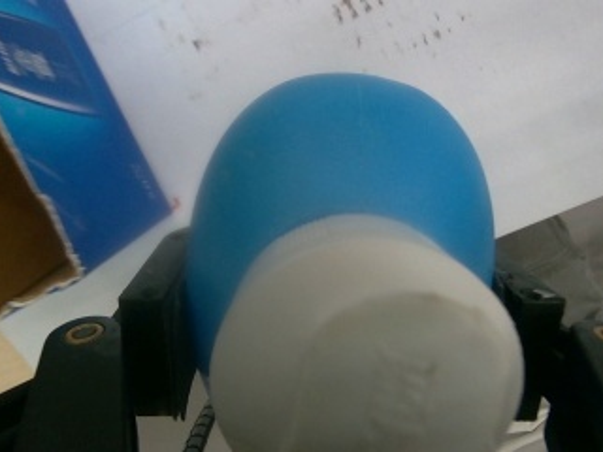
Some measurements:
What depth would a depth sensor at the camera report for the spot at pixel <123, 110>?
around 34.2 centimetres

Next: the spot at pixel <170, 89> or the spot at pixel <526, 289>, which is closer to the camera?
the spot at pixel <526, 289>

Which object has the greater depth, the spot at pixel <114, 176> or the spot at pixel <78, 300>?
the spot at pixel <78, 300>

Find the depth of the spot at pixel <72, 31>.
around 31.1 centimetres

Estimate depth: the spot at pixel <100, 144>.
around 28.2 centimetres

